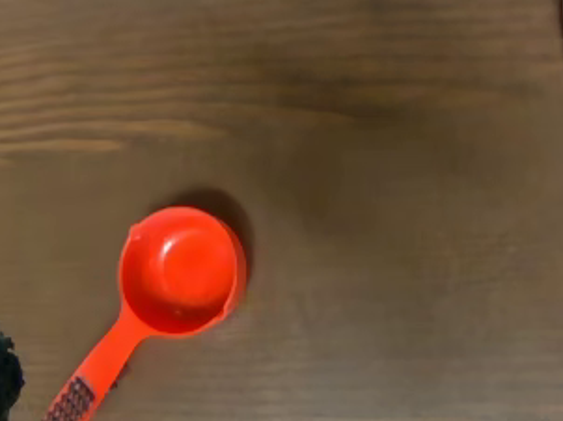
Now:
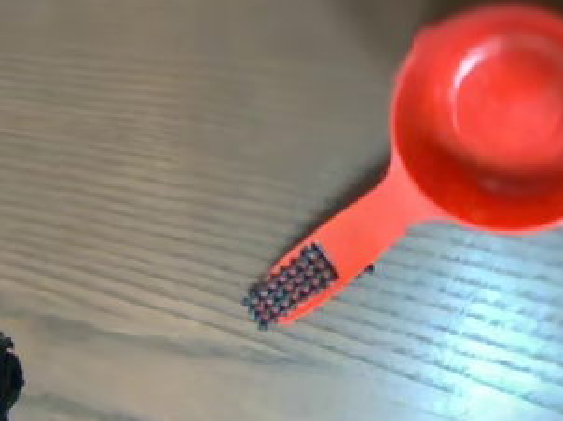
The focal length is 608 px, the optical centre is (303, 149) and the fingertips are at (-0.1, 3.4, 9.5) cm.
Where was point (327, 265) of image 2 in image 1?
[86, 391]
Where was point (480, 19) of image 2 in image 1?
[164, 218]
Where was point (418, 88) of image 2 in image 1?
[136, 261]
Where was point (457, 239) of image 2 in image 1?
[173, 360]
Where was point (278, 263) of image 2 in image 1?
[53, 402]
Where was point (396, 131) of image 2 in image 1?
[123, 287]
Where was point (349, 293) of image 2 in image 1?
[104, 418]
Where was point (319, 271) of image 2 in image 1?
[82, 397]
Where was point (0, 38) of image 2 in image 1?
out of view
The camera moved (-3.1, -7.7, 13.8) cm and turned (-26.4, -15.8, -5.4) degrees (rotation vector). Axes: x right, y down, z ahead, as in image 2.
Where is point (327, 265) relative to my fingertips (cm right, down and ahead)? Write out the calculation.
In image 1: (86, 391)
Lens distortion: small
Corrected for the turn = (86, 391) rotated by (26.4, 15.8, 5.4) degrees = (265, 82)
Shift in y = 82 − 265 = -183 px
Pixels from centre = 82 − 149 = -67 px
Depth = (focal length × move down − pixels from centre × move ahead) / shift = (608 × (-7.7) − (-67) × 13.8) / (-183) = (-4681.6 − (-924.6)) / (-183) = -3757 / (-183) = 20.5 cm
Right of the camera = (x − centre x) × depth / focal length = (327 − 303) × 20.5 / 608 = 0.8 cm
Down from the camera = (y − centre y) × depth / focal length = (265 − 149) × 20.5 / 608 = 3.9 cm
Offset = (right, down, depth) − fingertips = (0.8, 3.9, 20.5) − (-0.1, 3.4, 9.5) = (0.9, 0.5, 11.0) cm
Between the fingers? no
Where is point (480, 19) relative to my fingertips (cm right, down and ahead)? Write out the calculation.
In image 1: (164, 218)
Lens distortion: small
Corrected for the turn = (164, 218) rotated by (26.4, 15.8, 5.4) degrees = (342, -77)
Shift in x = 342 − 480 = -138 px
Pixels from centre = 342 − 303 = 39 px
Depth = (focal length × move right − pixels from centre × move ahead) / shift = (608 × (-3.1) − 39 × 13.8) / (-138) = (-1884.8 − 538.2) / (-138) = -2423 / (-138) = 17.6 cm
Right of the camera = (x − centre x) × depth / focal length = (480 − 303) × 17.6 / 608 = 5.1 cm
Down from the camera = (y − centre y) × depth / focal length = (19 − 149) × 17.6 / 608 = -3.8 cm
Offset = (right, down, depth) − fingertips = (5.1, -3.8, 17.6) − (-0.1, 3.4, 9.5) = (5.2, -7.2, 8.1) cm
Between the fingers? no
